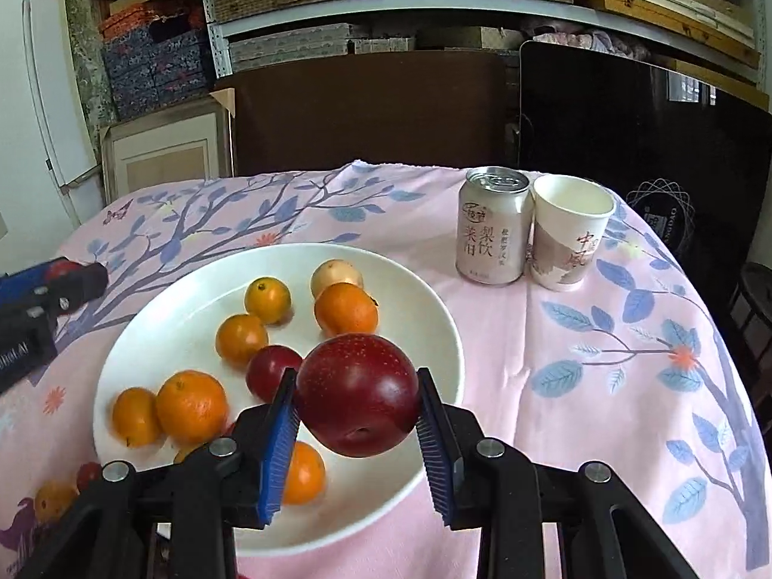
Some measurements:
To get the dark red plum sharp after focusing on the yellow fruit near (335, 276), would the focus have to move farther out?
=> No
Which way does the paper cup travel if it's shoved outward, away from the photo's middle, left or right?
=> Right
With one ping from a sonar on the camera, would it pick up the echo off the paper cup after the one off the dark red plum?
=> Yes
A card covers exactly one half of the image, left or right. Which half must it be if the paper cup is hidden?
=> Right
